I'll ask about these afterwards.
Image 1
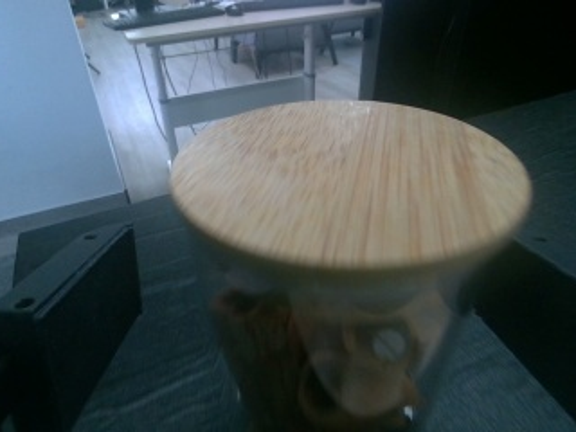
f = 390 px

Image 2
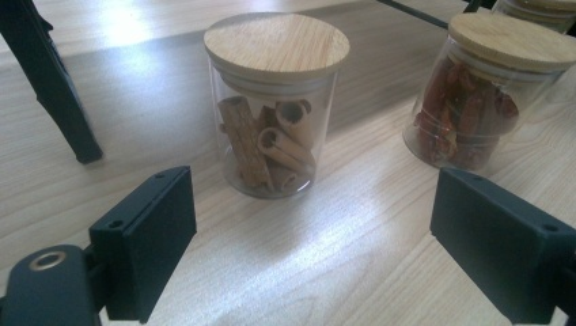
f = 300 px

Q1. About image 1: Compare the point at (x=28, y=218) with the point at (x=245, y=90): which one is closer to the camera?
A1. point at (x=28, y=218)

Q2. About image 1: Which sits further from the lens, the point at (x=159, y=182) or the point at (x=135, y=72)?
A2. point at (x=135, y=72)

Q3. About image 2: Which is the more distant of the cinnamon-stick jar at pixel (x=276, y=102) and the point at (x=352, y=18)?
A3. point at (x=352, y=18)

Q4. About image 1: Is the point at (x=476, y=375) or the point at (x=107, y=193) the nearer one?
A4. point at (x=476, y=375)

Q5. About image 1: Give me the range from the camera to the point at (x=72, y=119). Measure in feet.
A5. 4.8

